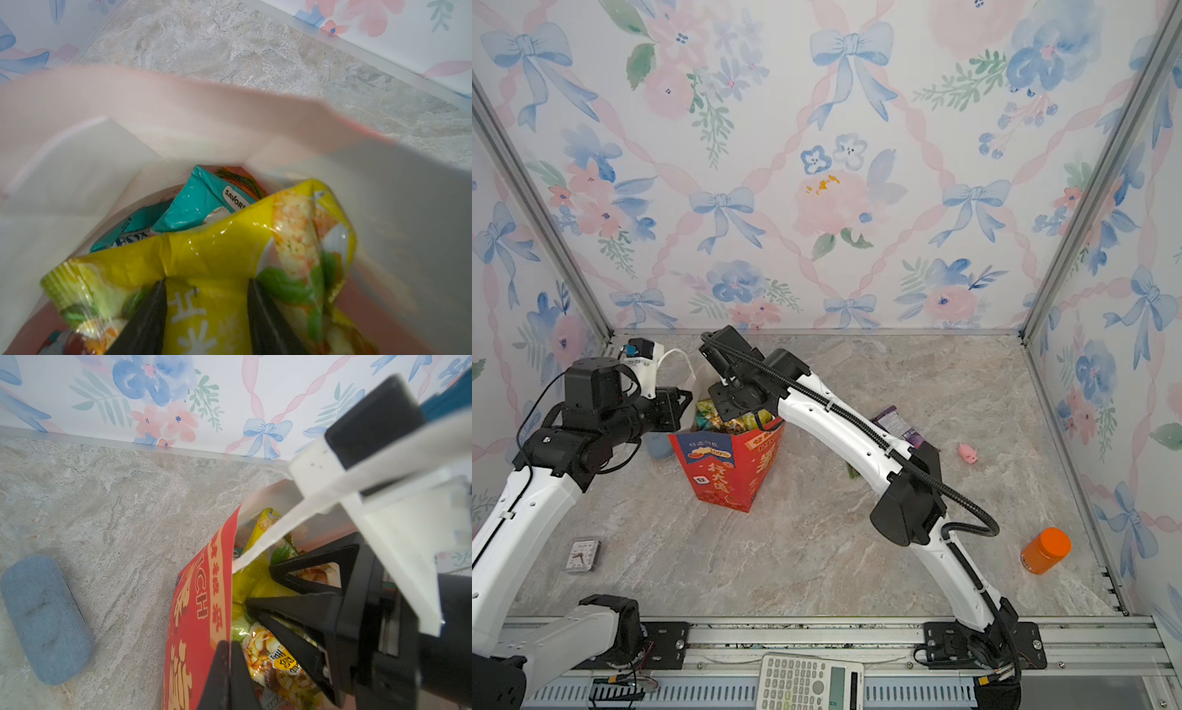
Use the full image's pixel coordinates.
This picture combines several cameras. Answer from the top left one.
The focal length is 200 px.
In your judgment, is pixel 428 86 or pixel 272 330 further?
pixel 428 86

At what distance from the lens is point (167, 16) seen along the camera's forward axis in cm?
36.9

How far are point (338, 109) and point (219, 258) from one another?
1.107 ft

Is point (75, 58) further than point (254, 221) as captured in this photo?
Yes

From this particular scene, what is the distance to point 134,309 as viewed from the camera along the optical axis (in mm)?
75

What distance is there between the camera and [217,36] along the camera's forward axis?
364 millimetres

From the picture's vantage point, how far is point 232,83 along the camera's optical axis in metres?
0.346

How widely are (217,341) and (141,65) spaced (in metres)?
0.406

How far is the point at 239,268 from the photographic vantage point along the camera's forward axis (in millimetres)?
84

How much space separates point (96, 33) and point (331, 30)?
451 millimetres

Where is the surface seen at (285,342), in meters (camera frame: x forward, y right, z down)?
(0.064, 0.015, 0.048)

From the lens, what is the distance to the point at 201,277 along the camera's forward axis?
82 millimetres

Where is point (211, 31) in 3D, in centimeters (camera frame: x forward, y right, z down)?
(36.6, -4.8, -25.3)

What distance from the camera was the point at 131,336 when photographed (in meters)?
0.056

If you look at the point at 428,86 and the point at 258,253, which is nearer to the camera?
the point at 258,253

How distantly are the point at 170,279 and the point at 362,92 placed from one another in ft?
1.288

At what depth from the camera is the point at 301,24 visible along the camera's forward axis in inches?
15.22

